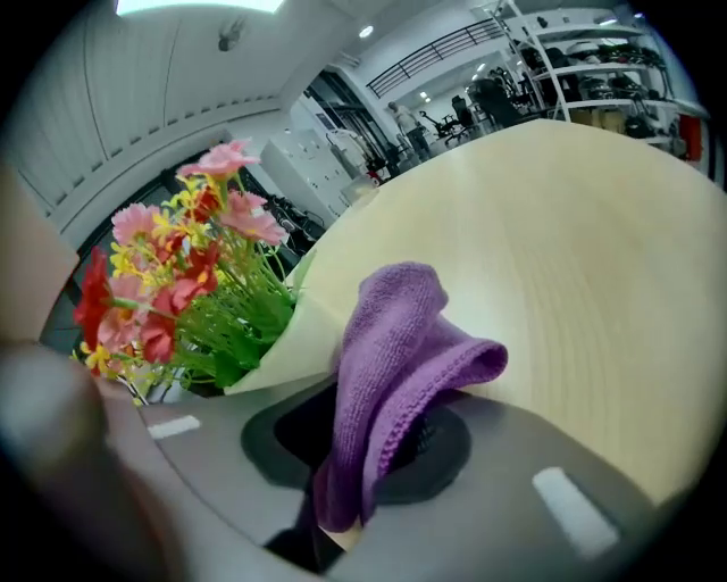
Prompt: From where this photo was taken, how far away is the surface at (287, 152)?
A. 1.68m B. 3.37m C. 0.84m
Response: A

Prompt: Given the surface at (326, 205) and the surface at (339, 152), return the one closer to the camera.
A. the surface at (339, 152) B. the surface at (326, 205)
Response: B

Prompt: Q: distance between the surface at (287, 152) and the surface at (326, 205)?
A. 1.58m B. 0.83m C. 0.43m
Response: B

